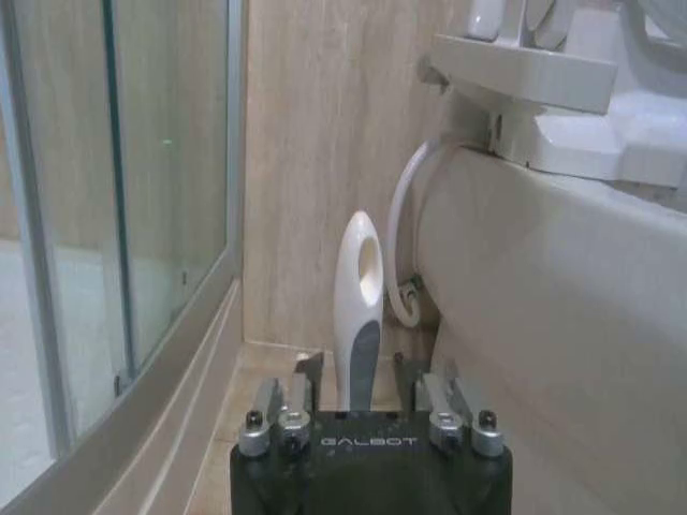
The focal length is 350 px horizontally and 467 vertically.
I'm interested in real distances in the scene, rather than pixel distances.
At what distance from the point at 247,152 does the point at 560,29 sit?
519 mm

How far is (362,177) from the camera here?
2.273 feet

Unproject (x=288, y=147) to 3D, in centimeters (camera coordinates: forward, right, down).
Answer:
(67.3, -11.1, -16.4)

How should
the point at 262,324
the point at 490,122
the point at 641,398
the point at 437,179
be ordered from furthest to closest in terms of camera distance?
the point at 262,324 → the point at 437,179 → the point at 490,122 → the point at 641,398

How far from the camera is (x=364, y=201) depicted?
704 millimetres

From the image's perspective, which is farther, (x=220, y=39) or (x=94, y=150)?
(x=220, y=39)

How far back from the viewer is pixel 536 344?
0.331 metres

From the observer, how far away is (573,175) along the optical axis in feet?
1.188

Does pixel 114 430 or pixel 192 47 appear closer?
pixel 114 430

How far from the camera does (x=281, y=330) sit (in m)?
0.731

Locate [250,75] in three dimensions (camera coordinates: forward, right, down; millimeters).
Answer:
(650, -177, -259)

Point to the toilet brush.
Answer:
(357,311)

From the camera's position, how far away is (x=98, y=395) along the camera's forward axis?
0.350 meters

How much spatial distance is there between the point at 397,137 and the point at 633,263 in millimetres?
484

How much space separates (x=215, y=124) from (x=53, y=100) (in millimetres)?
350

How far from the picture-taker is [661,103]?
16.03 inches

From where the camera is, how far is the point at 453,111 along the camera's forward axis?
1.750 feet

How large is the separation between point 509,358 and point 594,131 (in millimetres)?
206
